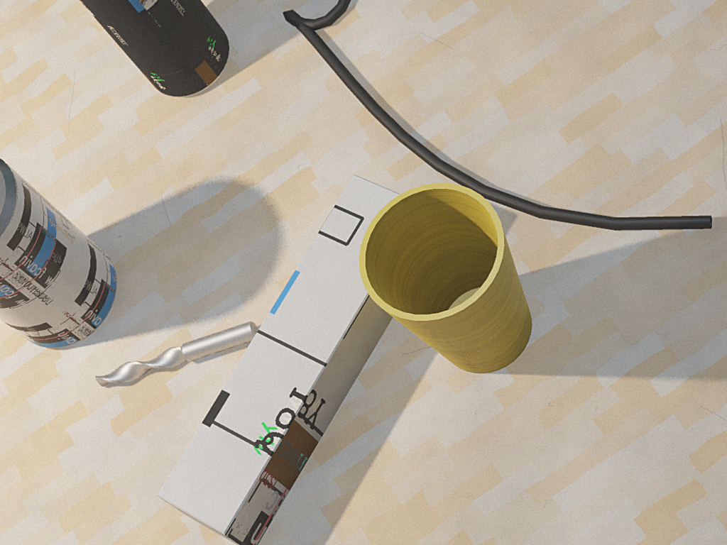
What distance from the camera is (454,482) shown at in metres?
0.853

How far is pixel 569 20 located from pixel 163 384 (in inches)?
11.78

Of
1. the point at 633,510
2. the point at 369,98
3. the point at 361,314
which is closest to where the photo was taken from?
the point at 633,510

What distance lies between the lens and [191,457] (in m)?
0.864

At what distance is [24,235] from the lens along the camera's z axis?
87.4 cm

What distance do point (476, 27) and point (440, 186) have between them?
180 mm

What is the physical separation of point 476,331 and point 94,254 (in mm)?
245

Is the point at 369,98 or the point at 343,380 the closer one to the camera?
the point at 343,380

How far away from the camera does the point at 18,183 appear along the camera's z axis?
2.861ft

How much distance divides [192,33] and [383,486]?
0.283 metres

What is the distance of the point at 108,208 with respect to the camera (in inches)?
39.06

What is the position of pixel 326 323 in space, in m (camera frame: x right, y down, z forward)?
(-0.019, 0.026, 0.871)

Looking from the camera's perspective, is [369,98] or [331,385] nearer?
[331,385]

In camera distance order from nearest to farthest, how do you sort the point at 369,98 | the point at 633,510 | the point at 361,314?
the point at 633,510 < the point at 361,314 < the point at 369,98

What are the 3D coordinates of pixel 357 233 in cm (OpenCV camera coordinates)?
(-0.3, -2.0, 88.6)

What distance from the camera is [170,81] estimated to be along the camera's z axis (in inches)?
38.85

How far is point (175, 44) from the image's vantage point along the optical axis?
0.958 metres

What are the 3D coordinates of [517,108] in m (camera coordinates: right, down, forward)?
(0.084, -0.089, 0.930)

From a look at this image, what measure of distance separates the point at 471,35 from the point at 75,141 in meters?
0.247

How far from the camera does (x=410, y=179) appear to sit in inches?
36.74

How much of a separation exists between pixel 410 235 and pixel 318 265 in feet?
0.228

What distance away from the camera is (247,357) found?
87.8cm

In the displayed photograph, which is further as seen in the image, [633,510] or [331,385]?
[331,385]
